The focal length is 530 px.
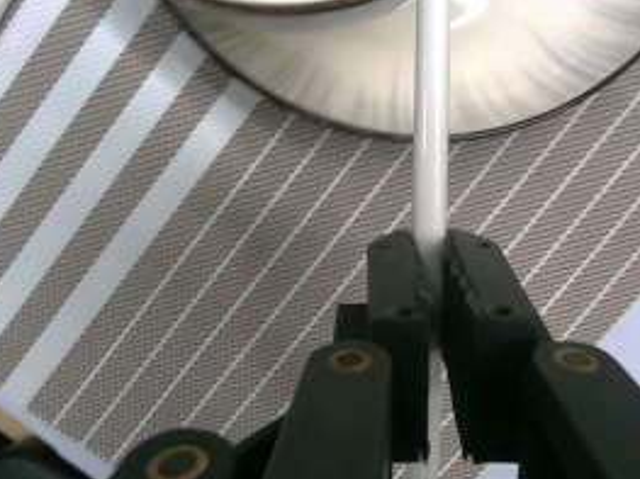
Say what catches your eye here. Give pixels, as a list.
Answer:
- chopstick (429, 100)

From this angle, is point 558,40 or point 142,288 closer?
point 558,40

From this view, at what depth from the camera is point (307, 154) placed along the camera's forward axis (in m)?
0.187

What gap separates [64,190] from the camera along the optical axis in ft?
0.641

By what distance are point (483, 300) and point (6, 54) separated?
0.185 m

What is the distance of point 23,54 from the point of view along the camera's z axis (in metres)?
0.189

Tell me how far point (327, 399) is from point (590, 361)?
35mm

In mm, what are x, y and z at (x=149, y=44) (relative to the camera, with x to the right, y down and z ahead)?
(-56, -65, 185)

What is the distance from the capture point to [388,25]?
172mm

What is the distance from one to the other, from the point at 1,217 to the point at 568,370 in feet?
0.648

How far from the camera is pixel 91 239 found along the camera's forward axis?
0.648 feet

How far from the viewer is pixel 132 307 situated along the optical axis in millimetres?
200

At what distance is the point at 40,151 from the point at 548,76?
17.2 cm

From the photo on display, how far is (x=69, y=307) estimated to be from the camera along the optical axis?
0.202 metres

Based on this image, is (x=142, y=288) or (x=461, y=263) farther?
(x=142, y=288)

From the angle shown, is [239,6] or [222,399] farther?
[222,399]

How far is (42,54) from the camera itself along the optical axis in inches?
7.42

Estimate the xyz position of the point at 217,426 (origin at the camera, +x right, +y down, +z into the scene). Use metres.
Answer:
(-0.038, 0.071, 0.205)
